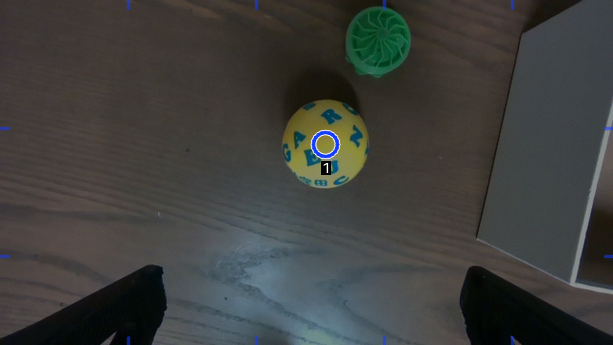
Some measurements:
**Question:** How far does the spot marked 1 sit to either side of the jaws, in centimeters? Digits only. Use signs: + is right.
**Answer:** 1.2

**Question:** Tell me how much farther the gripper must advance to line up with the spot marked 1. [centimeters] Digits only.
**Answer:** 12.5

